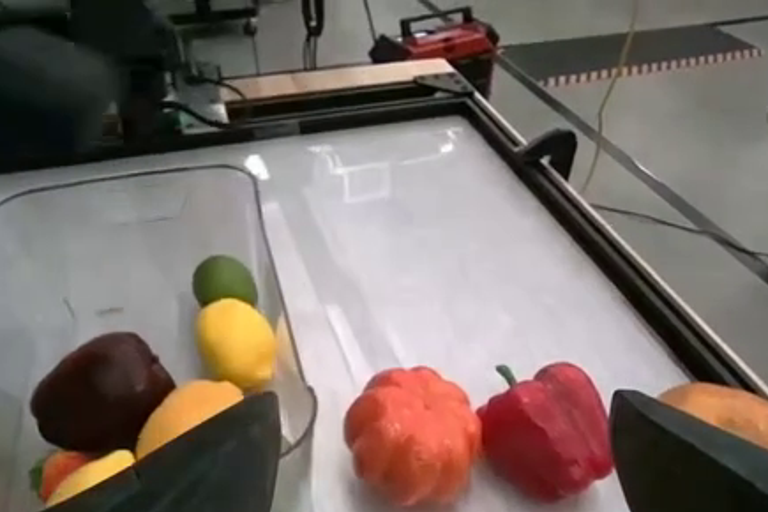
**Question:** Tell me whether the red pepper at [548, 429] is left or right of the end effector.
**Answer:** right

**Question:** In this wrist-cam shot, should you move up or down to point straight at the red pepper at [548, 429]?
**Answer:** down

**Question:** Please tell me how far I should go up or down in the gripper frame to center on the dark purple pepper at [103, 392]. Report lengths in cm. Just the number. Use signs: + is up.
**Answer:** -9.7

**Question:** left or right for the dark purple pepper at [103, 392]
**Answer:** left

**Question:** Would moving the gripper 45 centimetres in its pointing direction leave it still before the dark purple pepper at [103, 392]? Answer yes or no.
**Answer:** No

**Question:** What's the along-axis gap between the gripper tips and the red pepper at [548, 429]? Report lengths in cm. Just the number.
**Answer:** 18.2

